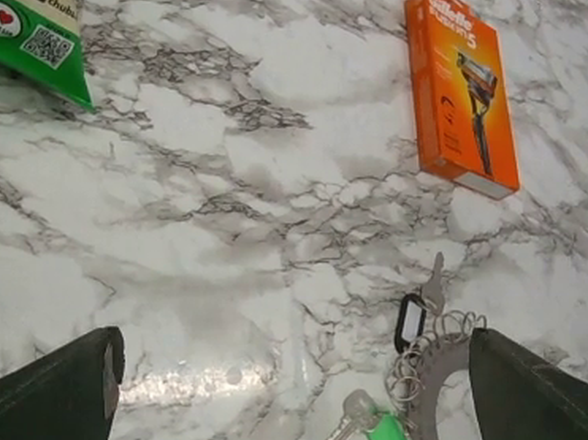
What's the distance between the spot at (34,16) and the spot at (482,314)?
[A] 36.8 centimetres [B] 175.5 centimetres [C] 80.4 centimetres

[A] 36.8 centimetres

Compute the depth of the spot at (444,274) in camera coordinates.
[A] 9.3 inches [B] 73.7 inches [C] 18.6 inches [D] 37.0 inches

[C] 18.6 inches

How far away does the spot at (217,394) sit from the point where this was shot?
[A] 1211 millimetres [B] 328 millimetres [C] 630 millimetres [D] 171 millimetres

[B] 328 millimetres

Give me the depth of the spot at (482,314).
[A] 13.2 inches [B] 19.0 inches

[B] 19.0 inches

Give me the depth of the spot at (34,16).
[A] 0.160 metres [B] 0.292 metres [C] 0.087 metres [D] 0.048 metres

[B] 0.292 metres

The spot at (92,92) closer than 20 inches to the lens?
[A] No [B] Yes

[B] Yes

